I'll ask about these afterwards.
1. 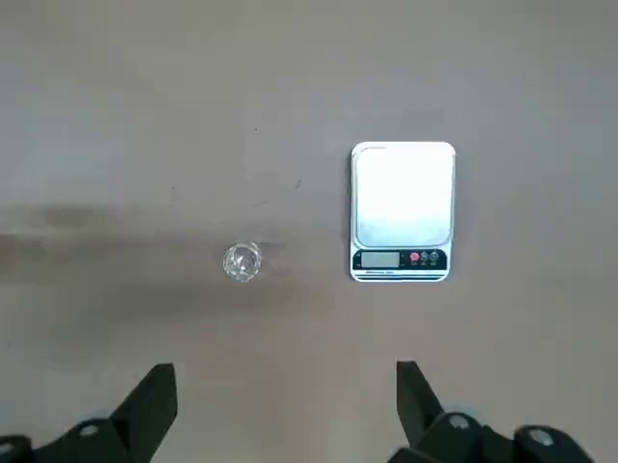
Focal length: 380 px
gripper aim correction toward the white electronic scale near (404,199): 0.139 m to the right, 0.059 m up.
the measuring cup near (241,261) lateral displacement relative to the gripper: 0.097 m to the left.
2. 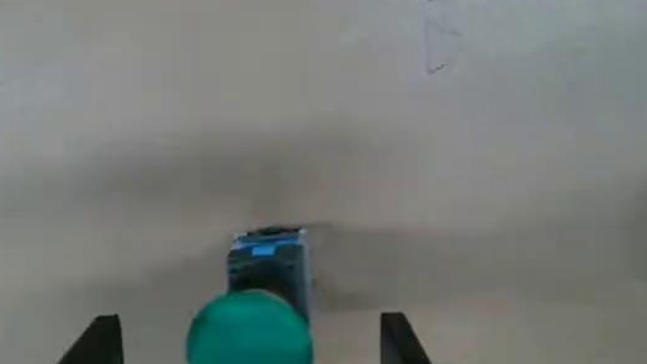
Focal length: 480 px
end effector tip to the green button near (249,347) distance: 0.017 m.
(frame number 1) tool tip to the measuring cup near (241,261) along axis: 0.412 m.
